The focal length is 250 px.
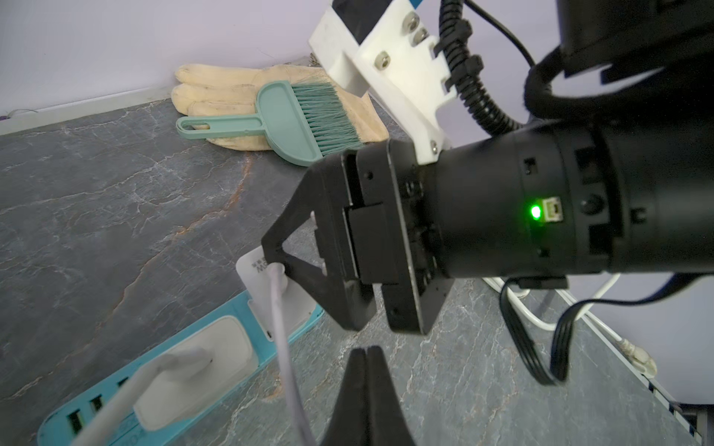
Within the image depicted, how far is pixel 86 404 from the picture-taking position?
136mm

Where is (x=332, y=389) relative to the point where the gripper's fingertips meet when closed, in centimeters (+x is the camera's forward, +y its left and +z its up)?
(10.4, 2.1, -7.7)

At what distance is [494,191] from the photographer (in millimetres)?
84

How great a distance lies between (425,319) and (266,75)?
35.5 cm

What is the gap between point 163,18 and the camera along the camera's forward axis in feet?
0.90

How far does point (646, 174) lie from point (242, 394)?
0.778 ft

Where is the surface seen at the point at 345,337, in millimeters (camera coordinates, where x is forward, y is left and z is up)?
(221, 11, -98)

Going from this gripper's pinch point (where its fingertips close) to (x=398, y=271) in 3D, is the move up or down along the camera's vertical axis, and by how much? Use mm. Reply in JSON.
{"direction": "up", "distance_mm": 33}

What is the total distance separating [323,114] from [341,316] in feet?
0.94

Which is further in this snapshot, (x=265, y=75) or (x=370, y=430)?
(x=265, y=75)

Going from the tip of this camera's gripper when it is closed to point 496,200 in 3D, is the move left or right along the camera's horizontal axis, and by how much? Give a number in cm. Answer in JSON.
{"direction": "right", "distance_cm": 4.6}

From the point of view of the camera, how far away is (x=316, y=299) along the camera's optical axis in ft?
0.39

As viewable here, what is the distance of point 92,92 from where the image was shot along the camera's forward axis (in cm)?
27.1

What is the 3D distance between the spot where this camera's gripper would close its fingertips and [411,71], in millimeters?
112

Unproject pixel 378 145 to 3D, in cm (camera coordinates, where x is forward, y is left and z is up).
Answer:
(8.2, -0.7, 2.3)

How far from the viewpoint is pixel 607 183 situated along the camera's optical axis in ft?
0.23

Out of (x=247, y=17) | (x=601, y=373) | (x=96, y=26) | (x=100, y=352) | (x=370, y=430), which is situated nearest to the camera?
(x=370, y=430)

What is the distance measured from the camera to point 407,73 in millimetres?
106

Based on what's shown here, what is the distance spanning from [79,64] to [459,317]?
46.0 centimetres

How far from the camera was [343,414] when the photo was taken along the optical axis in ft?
0.21

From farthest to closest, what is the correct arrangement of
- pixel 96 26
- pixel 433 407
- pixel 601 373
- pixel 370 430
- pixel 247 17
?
pixel 247 17 > pixel 601 373 > pixel 96 26 > pixel 433 407 > pixel 370 430

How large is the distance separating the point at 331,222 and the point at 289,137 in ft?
0.78

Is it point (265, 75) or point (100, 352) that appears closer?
point (100, 352)

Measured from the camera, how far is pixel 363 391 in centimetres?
7.1

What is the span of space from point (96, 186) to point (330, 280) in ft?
0.83

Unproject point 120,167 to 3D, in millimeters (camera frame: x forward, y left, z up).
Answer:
(233, 223, 45)
